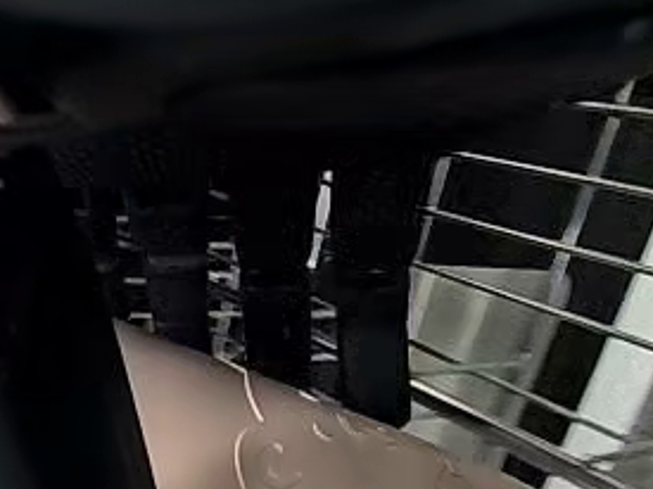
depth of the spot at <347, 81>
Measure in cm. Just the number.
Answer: 6.6
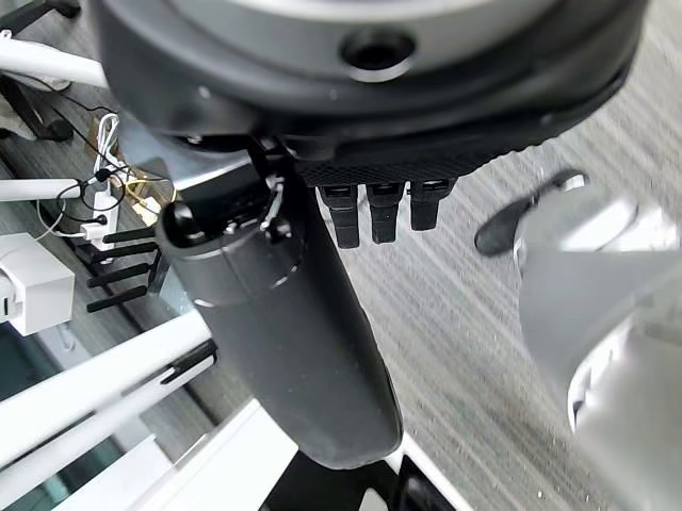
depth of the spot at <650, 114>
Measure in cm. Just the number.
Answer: 51.6
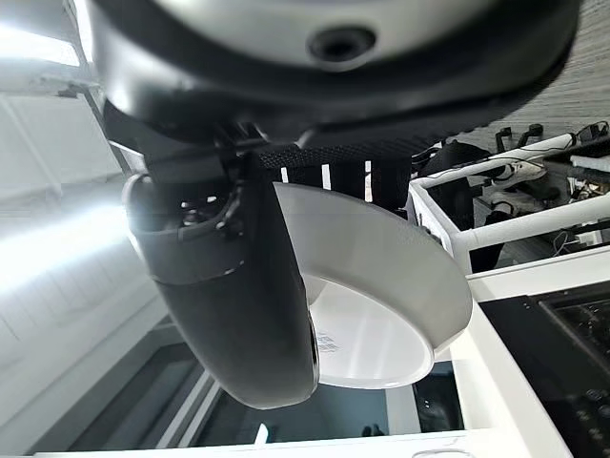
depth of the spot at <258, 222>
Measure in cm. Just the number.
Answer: 6.3
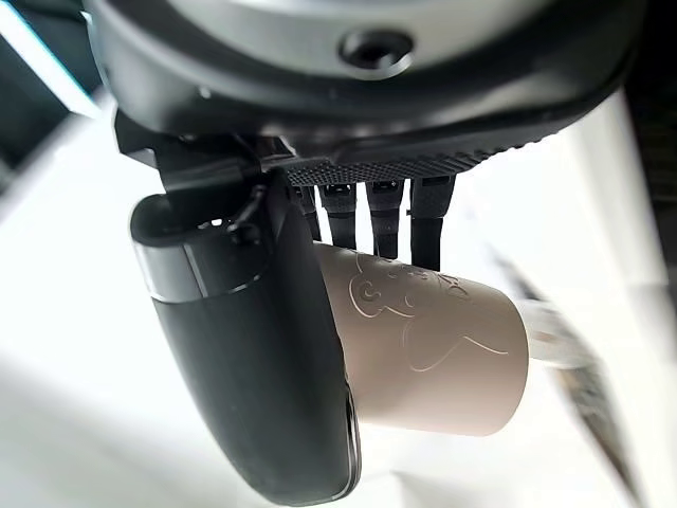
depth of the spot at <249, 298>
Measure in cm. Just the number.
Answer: 6.3
